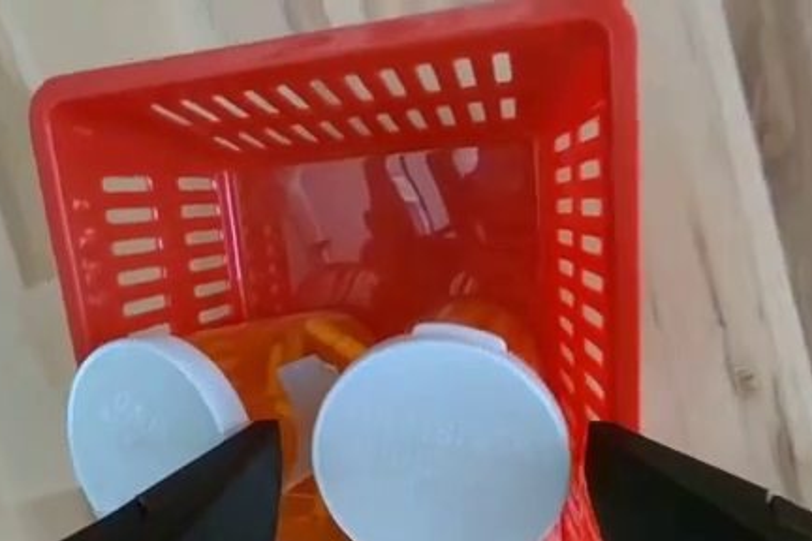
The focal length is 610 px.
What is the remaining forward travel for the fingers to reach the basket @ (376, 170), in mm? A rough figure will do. Along the gripper's pointing direction, the basket @ (376, 170) lies ahead of the fingertips by 71 mm.
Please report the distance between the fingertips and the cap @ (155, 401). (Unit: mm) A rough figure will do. The cap @ (155, 401) is located 52 mm from the end effector's fingertips.
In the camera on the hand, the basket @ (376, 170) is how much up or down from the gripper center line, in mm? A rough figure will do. Looking through the wrist camera, the vertical separation between the gripper's forward line and the basket @ (376, 170) is 41 mm up.
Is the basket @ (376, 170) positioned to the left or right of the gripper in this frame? The basket @ (376, 170) lies to the gripper's left.
